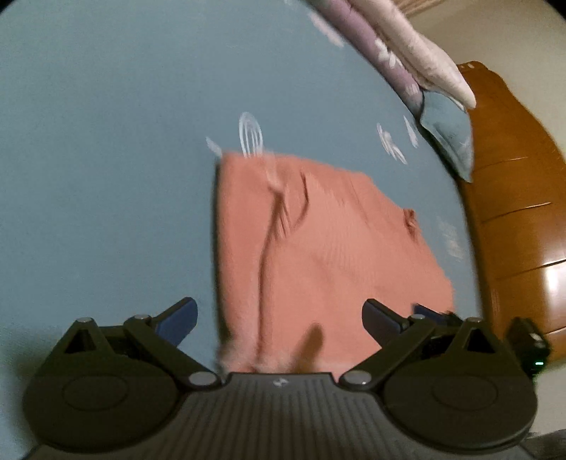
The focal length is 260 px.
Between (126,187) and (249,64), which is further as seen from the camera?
(249,64)

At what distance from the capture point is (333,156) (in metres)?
0.281

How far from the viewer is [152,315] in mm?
109

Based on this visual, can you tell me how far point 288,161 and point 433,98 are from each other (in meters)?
0.956

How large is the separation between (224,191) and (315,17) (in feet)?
2.147

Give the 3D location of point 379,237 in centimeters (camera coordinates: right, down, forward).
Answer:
(11.0, 0.2, 27.4)

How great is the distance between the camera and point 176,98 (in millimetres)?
155

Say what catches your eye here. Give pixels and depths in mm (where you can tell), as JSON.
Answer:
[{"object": "wooden headboard", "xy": [512, 230]}, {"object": "sweater", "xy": [318, 247], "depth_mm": 195}, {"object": "blue pillow", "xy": [449, 138], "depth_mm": 800}]

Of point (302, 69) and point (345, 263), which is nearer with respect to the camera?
point (345, 263)

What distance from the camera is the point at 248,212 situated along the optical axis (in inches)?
6.46

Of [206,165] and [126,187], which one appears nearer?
[126,187]

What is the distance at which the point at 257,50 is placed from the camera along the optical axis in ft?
0.828

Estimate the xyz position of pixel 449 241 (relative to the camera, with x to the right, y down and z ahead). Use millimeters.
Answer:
(455, 17, 594)

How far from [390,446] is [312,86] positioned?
0.367 m

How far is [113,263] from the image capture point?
0.340ft

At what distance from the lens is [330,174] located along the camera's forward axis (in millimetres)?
247

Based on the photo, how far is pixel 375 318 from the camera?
0.114 meters

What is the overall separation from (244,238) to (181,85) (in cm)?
12.4
